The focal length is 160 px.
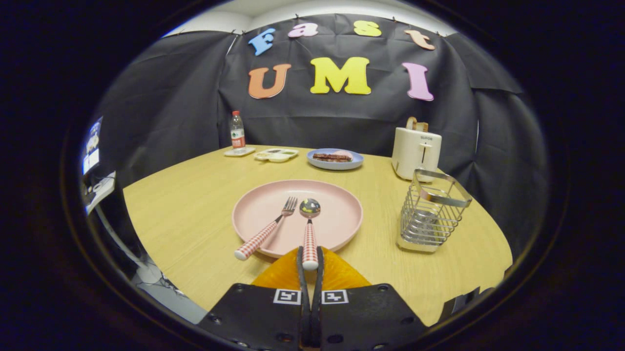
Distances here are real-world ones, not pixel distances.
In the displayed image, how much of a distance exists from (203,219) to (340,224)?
0.24m

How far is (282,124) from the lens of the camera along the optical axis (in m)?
0.86

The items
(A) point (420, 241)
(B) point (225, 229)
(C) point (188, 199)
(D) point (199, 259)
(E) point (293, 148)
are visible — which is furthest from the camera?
(E) point (293, 148)

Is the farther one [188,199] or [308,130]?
[308,130]

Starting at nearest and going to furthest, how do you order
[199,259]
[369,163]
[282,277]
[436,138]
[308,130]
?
[282,277], [199,259], [436,138], [369,163], [308,130]

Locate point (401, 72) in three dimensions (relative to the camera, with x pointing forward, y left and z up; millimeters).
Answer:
(569, -471, 676)

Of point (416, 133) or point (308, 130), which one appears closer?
point (416, 133)

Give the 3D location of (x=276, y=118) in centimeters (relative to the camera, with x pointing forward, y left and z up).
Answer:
(85.3, 24.0, 41.4)

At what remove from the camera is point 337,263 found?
104 millimetres

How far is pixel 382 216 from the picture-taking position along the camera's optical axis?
0.27m

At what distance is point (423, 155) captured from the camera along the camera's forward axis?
0.37m

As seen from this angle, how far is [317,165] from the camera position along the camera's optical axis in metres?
0.49

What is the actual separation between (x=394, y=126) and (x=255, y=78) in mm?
926

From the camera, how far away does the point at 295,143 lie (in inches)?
35.05

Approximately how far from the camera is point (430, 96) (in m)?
0.57

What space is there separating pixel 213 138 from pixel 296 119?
0.61 metres

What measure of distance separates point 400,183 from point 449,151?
25.15 inches

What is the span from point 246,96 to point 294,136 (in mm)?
480

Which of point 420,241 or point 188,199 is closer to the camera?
point 420,241

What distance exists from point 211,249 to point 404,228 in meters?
0.28

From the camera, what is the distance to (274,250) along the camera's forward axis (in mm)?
175

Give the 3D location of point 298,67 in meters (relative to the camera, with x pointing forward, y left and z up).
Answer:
(0.701, 0.110, 0.769)

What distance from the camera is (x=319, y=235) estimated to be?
0.686ft
